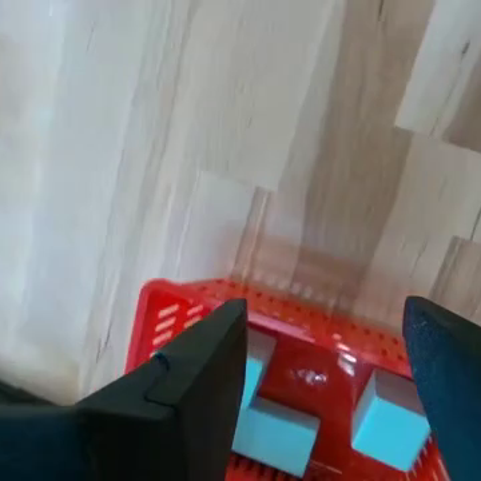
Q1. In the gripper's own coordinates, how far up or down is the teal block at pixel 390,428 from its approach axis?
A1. 9.3 centimeters down

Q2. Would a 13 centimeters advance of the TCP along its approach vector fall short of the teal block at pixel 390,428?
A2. no

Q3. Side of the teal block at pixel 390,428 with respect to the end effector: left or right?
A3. right

